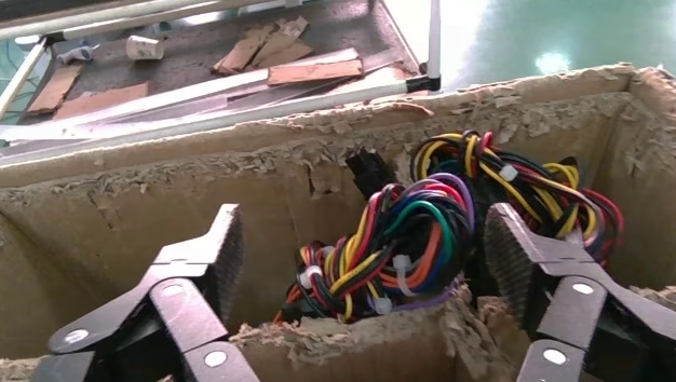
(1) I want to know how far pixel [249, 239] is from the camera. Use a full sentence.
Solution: The depth of pixel [249, 239] is 0.232 metres.
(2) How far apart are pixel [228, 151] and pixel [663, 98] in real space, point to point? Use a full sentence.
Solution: Measured in 3D, the distance from pixel [228, 151] to pixel [663, 98] is 0.178 metres.
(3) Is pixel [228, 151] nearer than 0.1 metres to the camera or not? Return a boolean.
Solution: false
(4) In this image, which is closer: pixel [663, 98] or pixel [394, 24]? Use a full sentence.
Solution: Of pixel [663, 98] and pixel [394, 24], nearest the camera position is pixel [663, 98].
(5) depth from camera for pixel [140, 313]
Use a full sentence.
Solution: The distance between the lens and pixel [140, 313] is 0.101 metres.
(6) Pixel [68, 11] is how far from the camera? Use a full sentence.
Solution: From the viewpoint of this photo, pixel [68, 11] is 0.821 metres away.
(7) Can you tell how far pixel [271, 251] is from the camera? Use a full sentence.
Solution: The camera sees pixel [271, 251] at a depth of 0.239 metres.
